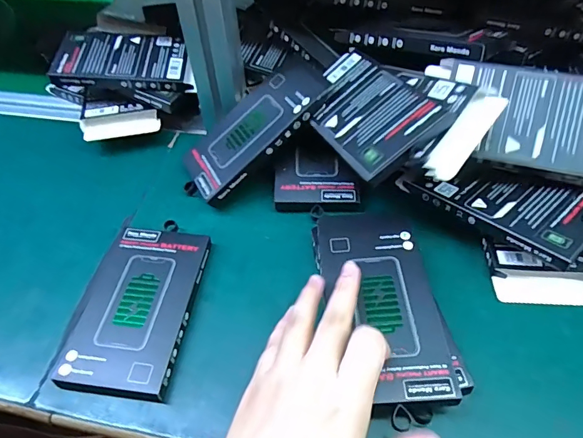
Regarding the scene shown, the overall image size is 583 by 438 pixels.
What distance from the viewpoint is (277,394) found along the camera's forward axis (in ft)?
0.79

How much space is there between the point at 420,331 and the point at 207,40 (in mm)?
305

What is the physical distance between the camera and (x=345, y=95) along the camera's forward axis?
0.37 meters

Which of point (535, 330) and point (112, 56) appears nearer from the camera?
point (535, 330)

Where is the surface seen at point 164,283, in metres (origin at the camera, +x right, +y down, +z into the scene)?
(-0.099, 0.050, 0.337)

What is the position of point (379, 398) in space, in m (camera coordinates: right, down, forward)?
(0.054, 0.111, 0.266)

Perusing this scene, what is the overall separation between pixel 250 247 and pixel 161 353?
0.12 meters

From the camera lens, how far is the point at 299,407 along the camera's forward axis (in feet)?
0.76

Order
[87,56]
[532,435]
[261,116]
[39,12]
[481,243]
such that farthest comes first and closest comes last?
[39,12], [87,56], [261,116], [481,243], [532,435]

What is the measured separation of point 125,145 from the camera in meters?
0.46

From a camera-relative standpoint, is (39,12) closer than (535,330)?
No

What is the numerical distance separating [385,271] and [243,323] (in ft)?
0.37

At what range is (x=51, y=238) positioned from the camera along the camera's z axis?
385mm

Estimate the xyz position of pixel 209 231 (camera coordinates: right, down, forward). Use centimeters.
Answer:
(-7.4, 1.2, 38.9)

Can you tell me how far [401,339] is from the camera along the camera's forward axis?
28.9 cm

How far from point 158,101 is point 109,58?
67 mm

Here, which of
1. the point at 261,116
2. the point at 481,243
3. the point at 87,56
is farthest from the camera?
the point at 87,56

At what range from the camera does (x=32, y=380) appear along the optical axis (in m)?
0.31

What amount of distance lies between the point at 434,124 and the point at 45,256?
338 mm

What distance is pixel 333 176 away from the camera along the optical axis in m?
0.40

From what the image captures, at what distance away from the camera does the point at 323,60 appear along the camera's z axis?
0.43 m

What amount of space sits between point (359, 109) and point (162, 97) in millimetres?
211

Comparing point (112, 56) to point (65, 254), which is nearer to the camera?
point (65, 254)
